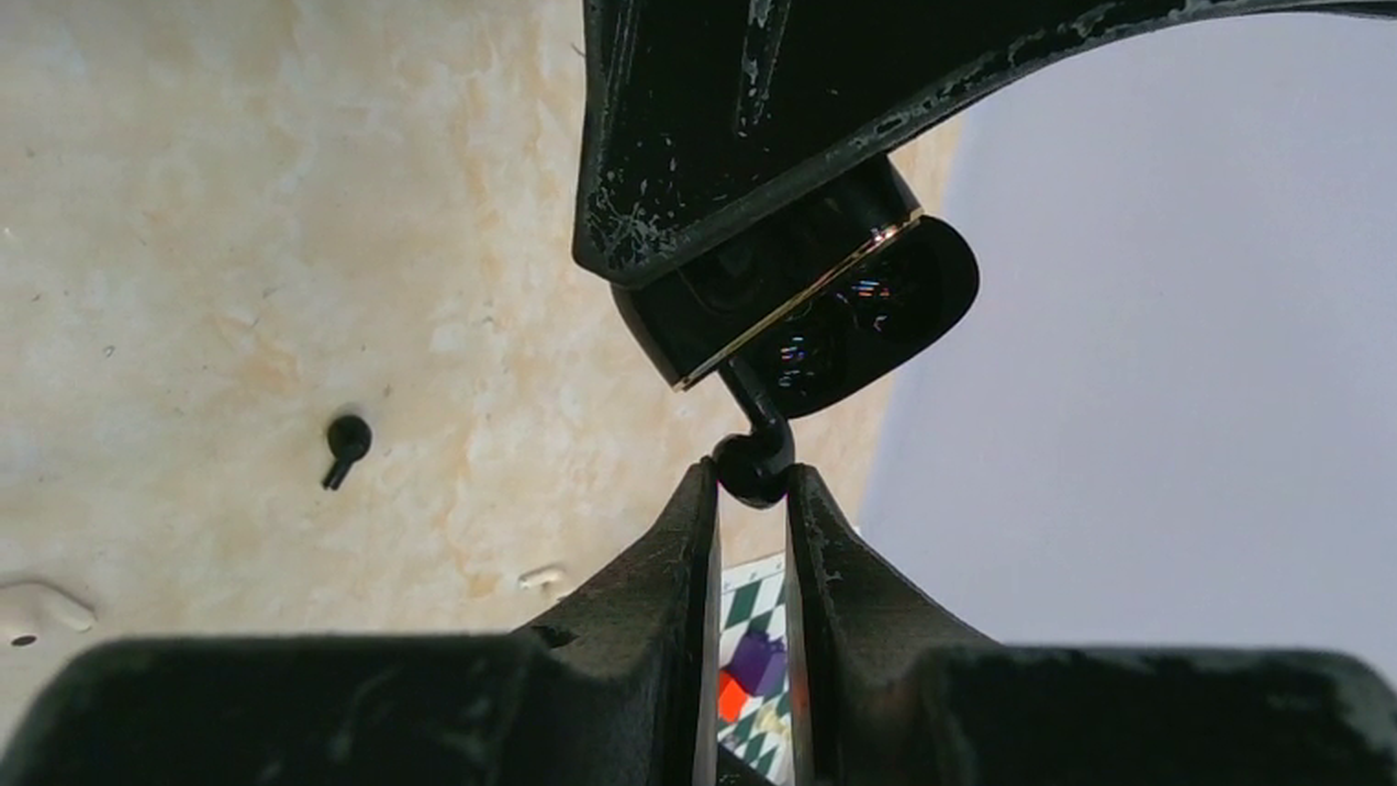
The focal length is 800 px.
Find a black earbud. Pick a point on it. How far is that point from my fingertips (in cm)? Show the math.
Where the fingertips would meet: at (757, 473), depth ≈ 14.9 cm
Black earbud: at (753, 458), depth ≈ 13.9 cm
Ahead = object depth − fingertip depth = 13.9 − 14.9 = -1.0 cm
Right of the fingertips ≈ 0.0 cm
Down from the fingertips ≈ -0.4 cm
Total distance = √(ahead² + right² + down²) = √((-1.0)² + 0.0² + (-0.4)²) = 1.1 cm
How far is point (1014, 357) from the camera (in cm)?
68.8
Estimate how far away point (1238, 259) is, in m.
0.587
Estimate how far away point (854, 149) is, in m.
0.100
